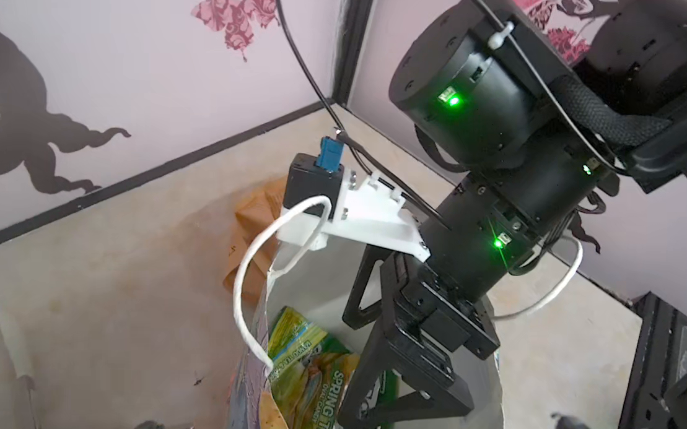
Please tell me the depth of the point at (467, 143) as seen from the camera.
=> 20.6 cm
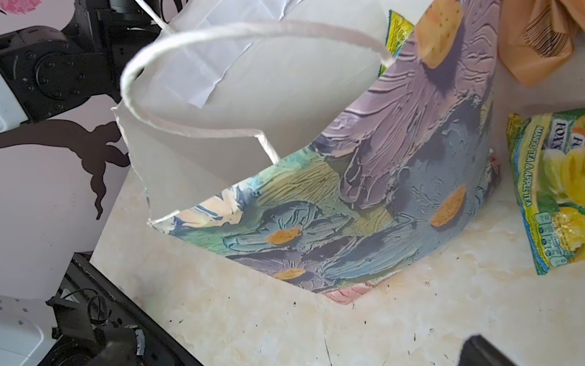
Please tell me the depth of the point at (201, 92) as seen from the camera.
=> 27.5 cm
